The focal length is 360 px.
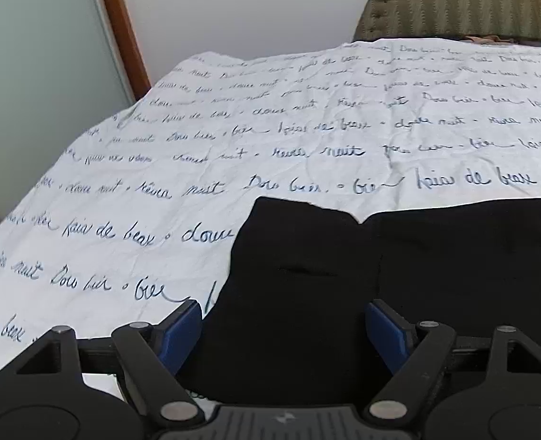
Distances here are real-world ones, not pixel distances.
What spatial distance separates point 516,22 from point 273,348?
3.974 ft

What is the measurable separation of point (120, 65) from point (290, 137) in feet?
3.110

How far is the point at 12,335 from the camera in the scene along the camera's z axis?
0.768 ft

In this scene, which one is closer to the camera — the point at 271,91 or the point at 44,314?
the point at 44,314

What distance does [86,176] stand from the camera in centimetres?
41.1

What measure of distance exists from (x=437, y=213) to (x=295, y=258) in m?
0.115

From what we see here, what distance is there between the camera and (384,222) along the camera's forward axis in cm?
24.2

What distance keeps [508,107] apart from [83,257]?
0.520 metres

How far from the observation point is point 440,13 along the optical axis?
845 millimetres

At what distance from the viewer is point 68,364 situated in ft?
0.239

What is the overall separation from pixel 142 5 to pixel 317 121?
95.6 centimetres

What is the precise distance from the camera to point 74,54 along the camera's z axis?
84.6 cm

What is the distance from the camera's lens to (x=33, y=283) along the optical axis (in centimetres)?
27.9

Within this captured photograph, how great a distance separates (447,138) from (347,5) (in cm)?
81.4

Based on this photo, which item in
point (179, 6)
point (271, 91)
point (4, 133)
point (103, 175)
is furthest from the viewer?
point (179, 6)

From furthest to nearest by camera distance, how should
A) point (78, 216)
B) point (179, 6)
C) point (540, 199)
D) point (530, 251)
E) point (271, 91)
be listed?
point (179, 6) > point (271, 91) > point (78, 216) > point (540, 199) > point (530, 251)

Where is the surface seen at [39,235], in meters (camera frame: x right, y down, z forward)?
(-0.256, 0.016, 0.334)

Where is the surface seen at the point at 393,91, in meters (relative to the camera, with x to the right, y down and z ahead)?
(0.172, -0.182, 0.457)

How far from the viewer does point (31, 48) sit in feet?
2.224

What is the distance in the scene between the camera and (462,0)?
2.632 ft

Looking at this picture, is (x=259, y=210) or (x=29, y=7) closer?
(x=259, y=210)

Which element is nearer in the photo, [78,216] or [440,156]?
[440,156]

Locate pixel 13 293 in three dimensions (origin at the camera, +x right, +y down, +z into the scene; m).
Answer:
(-0.251, 0.070, 0.274)
